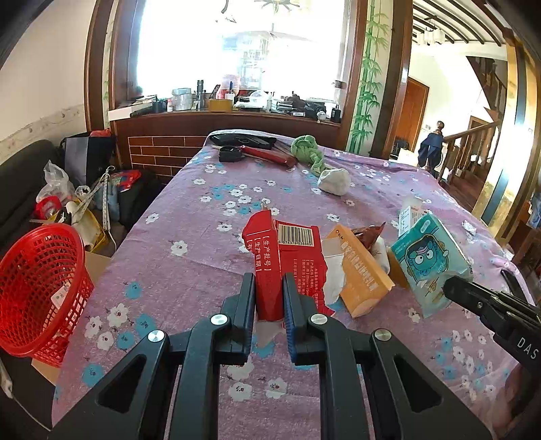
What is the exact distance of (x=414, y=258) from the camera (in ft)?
0.492

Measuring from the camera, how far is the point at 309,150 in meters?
0.526

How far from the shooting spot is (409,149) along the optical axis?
3747mm

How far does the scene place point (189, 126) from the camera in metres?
0.811

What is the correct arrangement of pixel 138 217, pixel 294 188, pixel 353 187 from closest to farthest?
pixel 294 188 < pixel 353 187 < pixel 138 217

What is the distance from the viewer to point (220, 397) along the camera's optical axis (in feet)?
0.391

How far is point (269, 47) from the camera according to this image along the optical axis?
2.452ft

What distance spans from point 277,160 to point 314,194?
16.0 cm

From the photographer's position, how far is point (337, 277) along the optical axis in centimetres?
15.1

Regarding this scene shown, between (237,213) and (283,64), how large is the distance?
3.016 ft

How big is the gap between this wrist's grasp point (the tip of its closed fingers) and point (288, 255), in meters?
0.029

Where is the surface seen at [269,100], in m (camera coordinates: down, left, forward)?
(-0.544, -0.003, 0.792)

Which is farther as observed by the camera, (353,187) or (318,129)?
(318,129)

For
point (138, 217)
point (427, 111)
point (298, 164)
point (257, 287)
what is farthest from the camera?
point (427, 111)

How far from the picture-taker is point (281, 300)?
0.353ft

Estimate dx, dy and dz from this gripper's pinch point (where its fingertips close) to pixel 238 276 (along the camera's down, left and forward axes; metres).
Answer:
(0.022, 0.033, 0.096)

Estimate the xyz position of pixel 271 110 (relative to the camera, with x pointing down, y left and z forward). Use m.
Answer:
(-0.507, -0.009, 0.823)

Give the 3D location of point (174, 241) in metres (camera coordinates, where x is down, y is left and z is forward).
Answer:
(0.022, 0.123, 0.252)

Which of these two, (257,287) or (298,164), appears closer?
(257,287)

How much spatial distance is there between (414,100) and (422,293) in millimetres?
5461

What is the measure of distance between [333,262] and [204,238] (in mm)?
176

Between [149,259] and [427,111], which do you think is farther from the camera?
[427,111]

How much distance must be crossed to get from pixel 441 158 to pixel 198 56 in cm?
320.0

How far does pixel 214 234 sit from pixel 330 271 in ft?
0.570

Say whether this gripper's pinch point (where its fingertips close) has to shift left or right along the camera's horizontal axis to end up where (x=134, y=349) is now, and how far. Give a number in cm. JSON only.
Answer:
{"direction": "left", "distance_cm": 4.9}

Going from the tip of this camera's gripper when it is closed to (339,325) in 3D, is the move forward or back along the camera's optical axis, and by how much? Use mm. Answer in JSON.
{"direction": "back", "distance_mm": 57}

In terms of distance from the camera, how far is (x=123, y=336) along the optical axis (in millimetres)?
137
